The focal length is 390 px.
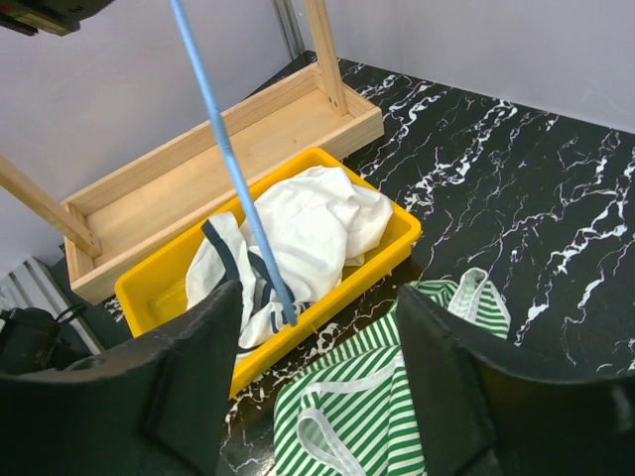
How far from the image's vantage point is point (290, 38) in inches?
36.11

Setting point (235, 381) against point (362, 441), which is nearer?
point (362, 441)

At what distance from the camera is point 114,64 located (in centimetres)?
68.7

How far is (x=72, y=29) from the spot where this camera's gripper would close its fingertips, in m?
0.15

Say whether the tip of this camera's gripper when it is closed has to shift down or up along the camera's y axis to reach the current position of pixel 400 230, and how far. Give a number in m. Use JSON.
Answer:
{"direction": "up", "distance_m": 0.035}

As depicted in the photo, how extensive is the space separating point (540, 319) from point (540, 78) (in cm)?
40.5

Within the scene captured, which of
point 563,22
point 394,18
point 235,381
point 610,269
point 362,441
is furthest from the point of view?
point 394,18

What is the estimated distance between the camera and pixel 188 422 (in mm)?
84

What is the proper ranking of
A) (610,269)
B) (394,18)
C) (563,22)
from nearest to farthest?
1. (610,269)
2. (563,22)
3. (394,18)

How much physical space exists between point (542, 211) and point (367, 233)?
24.7 cm

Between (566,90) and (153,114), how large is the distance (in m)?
0.74

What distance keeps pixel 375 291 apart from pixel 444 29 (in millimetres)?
481

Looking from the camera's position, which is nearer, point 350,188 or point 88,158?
point 350,188

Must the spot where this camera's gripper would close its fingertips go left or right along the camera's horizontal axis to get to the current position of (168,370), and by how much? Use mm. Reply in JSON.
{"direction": "left", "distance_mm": 29}

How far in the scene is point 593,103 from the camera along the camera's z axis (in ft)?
1.94

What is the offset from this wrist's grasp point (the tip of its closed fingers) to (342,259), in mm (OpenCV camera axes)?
(28, 2, 338)

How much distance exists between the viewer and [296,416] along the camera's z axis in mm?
380

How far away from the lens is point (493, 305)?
45.3cm

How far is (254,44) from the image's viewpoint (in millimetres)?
867

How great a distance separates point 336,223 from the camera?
0.51 m

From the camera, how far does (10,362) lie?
1.384 feet

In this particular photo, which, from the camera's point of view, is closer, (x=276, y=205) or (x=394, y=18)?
(x=276, y=205)

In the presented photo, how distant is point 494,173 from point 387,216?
0.21 meters

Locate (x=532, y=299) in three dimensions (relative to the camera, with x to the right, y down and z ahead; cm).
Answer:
(25.4, 7.0, 46.5)

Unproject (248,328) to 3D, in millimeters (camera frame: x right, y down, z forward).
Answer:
(-85, 101, 455)

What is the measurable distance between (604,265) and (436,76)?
0.47 m

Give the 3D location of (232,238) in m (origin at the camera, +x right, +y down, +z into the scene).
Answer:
(-0.114, -0.005, 0.499)
